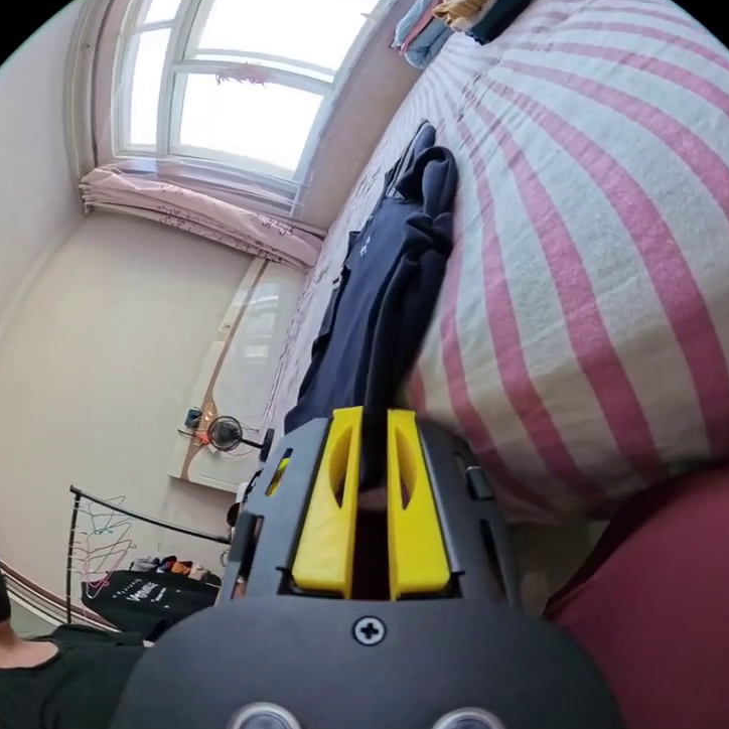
Has pixel (245, 431) got more than 400 cm of space between it and the camera? no
depth of pixel (156, 595) I'd estimate 84 cm.
Tell me if pixel (153, 367) is beyond 500 cm from the camera. no
When you look at this picture and think about how far things are from the camera, which would you say is nearer, pixel (172, 586) or pixel (163, 261)? The closer one is pixel (172, 586).
Tell me how far into the scene pixel (125, 461) sits, measured from the camera. That's 177 cm.
What's the camera's distance to pixel (486, 214)? Around 21 cm.
